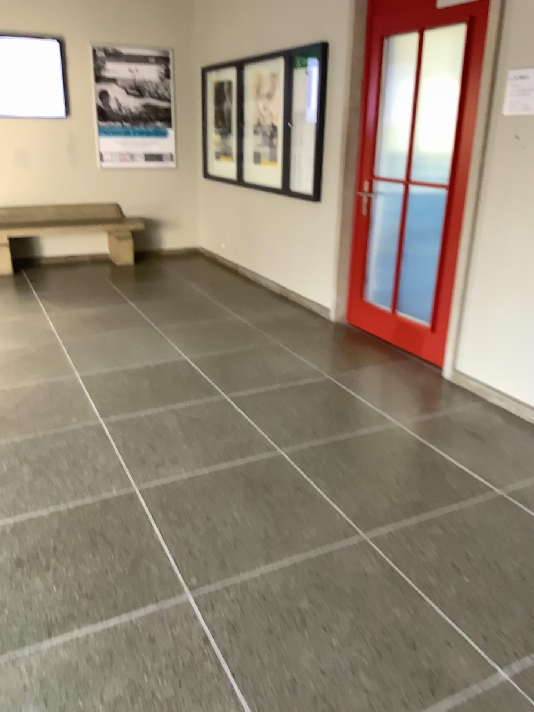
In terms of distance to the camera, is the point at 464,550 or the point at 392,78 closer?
the point at 464,550

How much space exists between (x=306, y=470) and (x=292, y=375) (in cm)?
109

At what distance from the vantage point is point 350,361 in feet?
12.9

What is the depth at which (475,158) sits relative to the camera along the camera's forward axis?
3.26m

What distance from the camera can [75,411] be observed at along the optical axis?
3.19 m

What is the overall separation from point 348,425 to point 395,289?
1392 mm

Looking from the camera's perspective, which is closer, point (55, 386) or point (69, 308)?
point (55, 386)

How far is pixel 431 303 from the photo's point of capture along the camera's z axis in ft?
12.4

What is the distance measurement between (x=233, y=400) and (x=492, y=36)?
2.34 meters

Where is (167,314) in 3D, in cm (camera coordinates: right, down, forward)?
(-82, -32, 482)

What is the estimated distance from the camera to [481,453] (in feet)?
9.29

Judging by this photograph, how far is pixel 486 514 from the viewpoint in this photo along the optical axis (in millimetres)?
2377

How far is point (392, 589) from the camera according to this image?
6.50 feet

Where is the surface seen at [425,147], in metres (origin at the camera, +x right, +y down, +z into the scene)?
(0.96, -1.25, 3.63)

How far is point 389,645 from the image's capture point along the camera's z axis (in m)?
1.77

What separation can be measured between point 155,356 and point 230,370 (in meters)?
0.55

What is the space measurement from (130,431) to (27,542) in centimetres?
88

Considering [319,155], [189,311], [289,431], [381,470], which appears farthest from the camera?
[189,311]

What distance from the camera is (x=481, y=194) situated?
3.23 m

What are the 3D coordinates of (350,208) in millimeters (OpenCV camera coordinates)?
(600, -1059, 4363)

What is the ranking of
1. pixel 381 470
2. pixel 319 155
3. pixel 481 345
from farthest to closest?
pixel 319 155, pixel 481 345, pixel 381 470

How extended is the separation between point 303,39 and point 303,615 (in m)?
4.21

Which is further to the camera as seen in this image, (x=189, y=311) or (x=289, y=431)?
(x=189, y=311)
